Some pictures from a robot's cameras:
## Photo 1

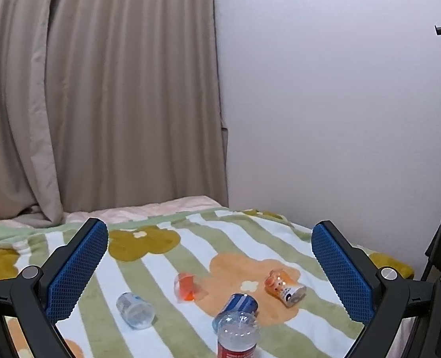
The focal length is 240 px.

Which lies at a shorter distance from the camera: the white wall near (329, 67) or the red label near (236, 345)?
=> the red label
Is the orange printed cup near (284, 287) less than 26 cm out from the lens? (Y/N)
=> N
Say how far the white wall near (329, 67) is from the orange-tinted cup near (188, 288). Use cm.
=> 89.1 cm
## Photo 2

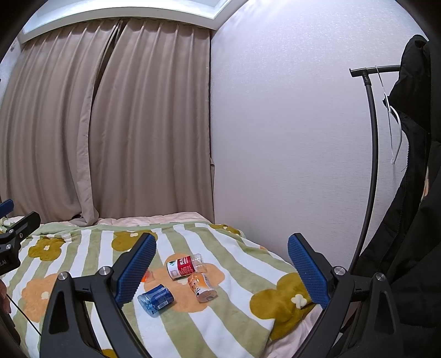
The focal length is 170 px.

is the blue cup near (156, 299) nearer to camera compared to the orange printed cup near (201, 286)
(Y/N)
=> Y
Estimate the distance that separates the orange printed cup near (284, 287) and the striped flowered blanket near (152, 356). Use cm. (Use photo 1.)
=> 30.8 cm
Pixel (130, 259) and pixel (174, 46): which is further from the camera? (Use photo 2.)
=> pixel (174, 46)
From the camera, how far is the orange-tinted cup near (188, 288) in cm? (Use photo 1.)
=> 56.0 cm
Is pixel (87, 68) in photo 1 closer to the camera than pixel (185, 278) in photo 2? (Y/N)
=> N
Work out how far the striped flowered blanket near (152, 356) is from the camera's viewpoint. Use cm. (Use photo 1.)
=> 35.1 cm
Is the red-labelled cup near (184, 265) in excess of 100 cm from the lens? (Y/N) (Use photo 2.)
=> N
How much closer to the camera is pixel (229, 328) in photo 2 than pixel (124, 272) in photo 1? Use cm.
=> 29.9 cm
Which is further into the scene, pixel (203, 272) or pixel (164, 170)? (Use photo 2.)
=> pixel (164, 170)
